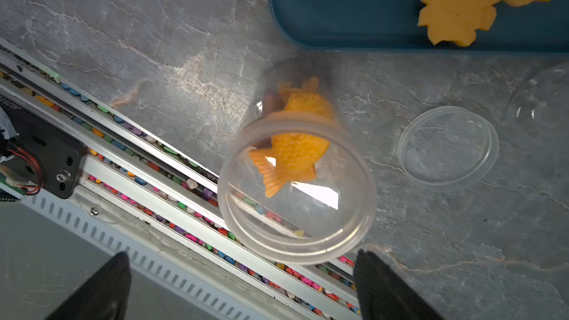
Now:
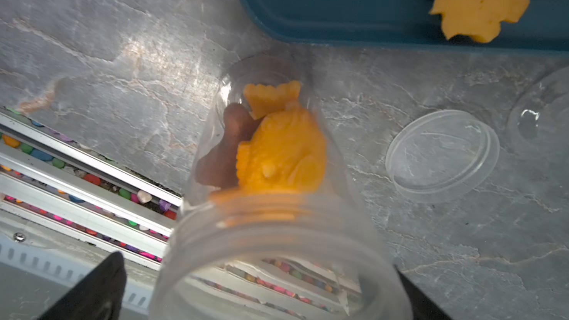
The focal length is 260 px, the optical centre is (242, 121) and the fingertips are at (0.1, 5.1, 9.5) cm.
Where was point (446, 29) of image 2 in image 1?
[431, 37]
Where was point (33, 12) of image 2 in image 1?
[132, 34]
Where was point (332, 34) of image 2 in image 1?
[342, 42]
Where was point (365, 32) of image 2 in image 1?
[369, 42]
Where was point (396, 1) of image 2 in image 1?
[391, 18]
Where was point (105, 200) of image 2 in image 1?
[162, 183]
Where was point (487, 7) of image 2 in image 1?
[462, 19]
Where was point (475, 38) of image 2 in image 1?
[457, 43]
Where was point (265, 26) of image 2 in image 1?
[291, 38]
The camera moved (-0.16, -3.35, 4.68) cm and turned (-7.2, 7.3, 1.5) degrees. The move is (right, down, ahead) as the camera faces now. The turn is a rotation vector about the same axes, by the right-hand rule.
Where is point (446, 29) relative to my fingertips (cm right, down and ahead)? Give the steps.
In image 1: (431, 37)
Lens distortion: small
Corrected for the turn = (431, 37) rotated by (7.2, -7.3, -1.5) degrees = (389, 3)
Shift in x = 389 - 446 = -57 px
Pixels from centre = 389 - 242 = 147 px
Depth = (focal length · move right - pixels from centre · move ahead) / shift = (260 · (-0.16) - 147 · 4.68) / (-57) = (-41.6 - 687.96) / (-57) = -729.56 / (-57) = 12.8 cm
Right of the camera ≈ 10.0 cm
Down from the camera ≈ -4.2 cm
From the fingertips = (right, down, depth) - fingertips = (10.0, -4.2, 12.8) - (0.1, 5.1, 9.5) = (9.9, -9.3, 3.3) cm
Is that point where the fingertips would close? no
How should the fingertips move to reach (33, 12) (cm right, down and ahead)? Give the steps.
In image 1: (132, 34)
Lens distortion: small
Corrected for the turn = (132, 34) rotated by (7.2, -7.3, -1.5) degrees = (80, -8)
Shift in x = 80 - 33 = 47 px
Pixels from centre = 80 - 242 = -162 px
Depth = (focal length · move right - pixels from centre · move ahead) / shift = (260 · (-0.16) - (-162) · 4.68) / 47 = (-41.6 - (-758.16)) / 47 = 716.56 / 47 = 15.2 cm
Right of the camera ≈ -12.2 cm
Down from the camera ≈ -5.9 cm
From the fingertips = (right, down, depth) - fingertips = (-12.2, -5.9, 15.2) - (0.1, 5.1, 9.5) = (-12.3, -11.0, 5.7) cm
Is that point where the fingertips would close? no
